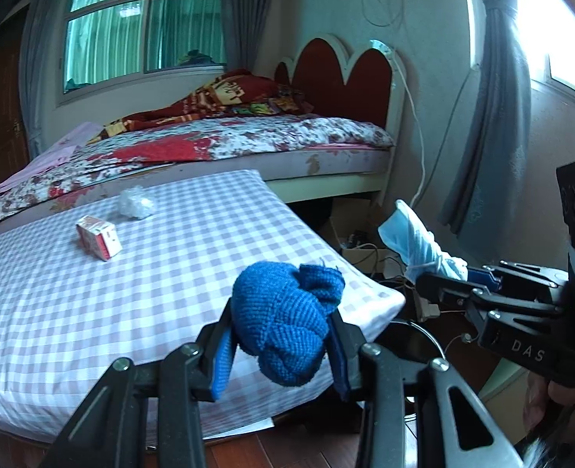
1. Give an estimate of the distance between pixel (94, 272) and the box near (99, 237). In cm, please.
5.6 centimetres or so.
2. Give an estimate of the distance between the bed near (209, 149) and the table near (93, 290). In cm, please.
52.1 centimetres or so.
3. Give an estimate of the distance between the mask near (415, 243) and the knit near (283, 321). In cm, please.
10.7 centimetres or so.
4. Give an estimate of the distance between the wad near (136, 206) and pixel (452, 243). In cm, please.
108.4 centimetres or so.
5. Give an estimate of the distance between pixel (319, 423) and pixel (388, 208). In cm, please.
99.1 centimetres or so.
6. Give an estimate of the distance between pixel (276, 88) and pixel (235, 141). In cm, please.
95.9 centimetres or so.
